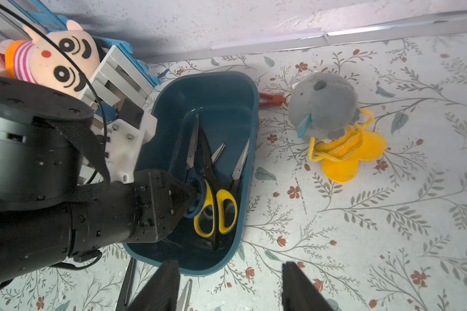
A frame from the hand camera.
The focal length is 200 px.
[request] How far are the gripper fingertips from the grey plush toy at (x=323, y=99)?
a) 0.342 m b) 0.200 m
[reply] b) 0.200 m
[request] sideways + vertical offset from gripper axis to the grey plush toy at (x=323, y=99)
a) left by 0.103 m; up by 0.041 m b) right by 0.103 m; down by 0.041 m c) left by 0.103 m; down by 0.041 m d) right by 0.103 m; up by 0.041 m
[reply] d) right by 0.103 m; up by 0.041 m
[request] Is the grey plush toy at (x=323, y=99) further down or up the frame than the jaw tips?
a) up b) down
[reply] a) up
